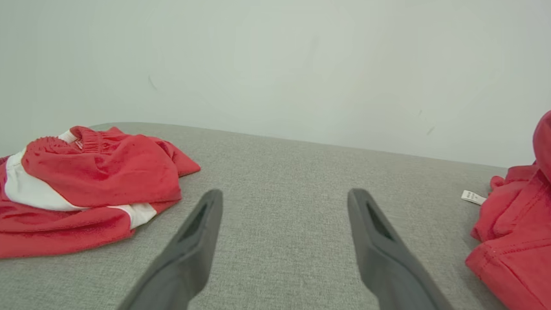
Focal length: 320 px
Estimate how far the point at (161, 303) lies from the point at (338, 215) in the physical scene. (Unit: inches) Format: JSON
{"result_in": 9.3}
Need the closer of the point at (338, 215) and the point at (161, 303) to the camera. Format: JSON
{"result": "point at (161, 303)"}
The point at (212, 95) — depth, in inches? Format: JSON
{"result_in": 24.1}
